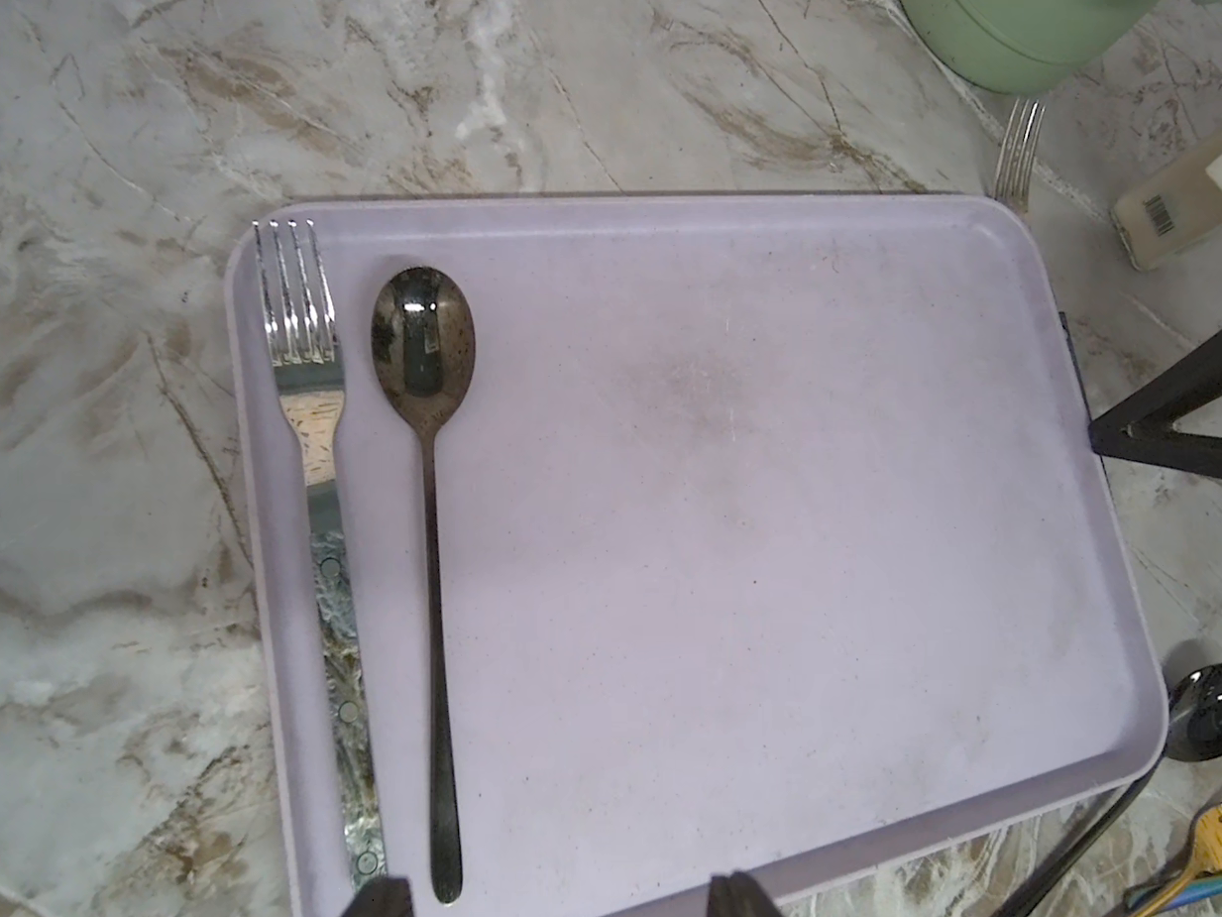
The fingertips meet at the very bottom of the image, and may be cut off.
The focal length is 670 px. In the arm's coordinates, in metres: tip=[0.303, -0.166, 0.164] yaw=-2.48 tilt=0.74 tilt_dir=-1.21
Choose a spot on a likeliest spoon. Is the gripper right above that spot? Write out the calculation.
Likeliest spoon: at (424, 323)
Where the gripper would land: (462, 774)
Gap right in the picture ≈ -0.021 m
Gap up in the picture ≈ 0.148 m
Picture right, in the arm's axes = (cos(yaw), sin(yaw)) = (cos(-2.48), sin(-2.48)) = (-0.789, -0.614)
Picture up, in the arm's axes = (-sin(yaw), cos(yaw)) = (0.614, -0.789)
Move = gap right × picture right + gap up × picture up = -0.021 × (-0.789, -0.614) + 0.148 × (0.614, -0.789) = (0.107, -0.104) m
New position = tip + move = (0.303, -0.166) + (0.107, -0.104) = (0.410, -0.270) m
Length of the move = √(0.107² + (-0.104)²) = 0.149 m
Lined up (within 0.02 m)? 0.149 ≥ 0.02, so no
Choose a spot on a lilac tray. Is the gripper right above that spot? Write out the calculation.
Lilac tray: at (801, 653)
Where the gripper would land: (462, 774)
Gap right in the picture ≈ 0.136 m
Gap up in the picture ≈ 0.040 m
Picture right, in the arm's axes = (cos(yaw), sin(yaw)) = (cos(-2.48), sin(-2.48)) = (-0.789, -0.614)
Picture up, in the arm's axes = (-sin(yaw), cos(yaw)) = (0.614, -0.789)
Move = gap right × picture right + gap up × picture up = 0.136 × (-0.789, -0.614) + 0.040 × (0.614, -0.789) = (-0.083, -0.115) m
New position = tip + move = (0.303, -0.166) + (-0.083, -0.115) = (0.220, -0.281) m
Length of the move = √((-0.083)² + (-0.115)²) = 0.142 m
Lined up (within 0.02 m)? 0.142 ≥ 0.02, so no
